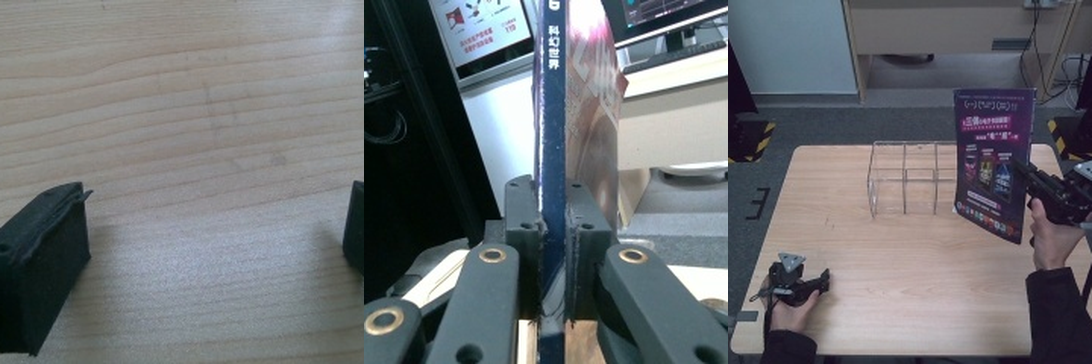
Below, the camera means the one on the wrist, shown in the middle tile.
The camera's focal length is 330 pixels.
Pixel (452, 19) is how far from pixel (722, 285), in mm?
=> ~1695 millimeters
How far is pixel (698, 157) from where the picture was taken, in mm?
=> Around 1498 millimeters.
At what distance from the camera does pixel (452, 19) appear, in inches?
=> Pixel (452, 19) sits about 65.0 inches away.
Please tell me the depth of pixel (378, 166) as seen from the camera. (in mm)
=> About 1514 millimeters.
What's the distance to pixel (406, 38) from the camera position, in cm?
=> The camera is 152.3 centimeters from pixel (406, 38).
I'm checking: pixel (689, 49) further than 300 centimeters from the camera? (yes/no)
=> No.
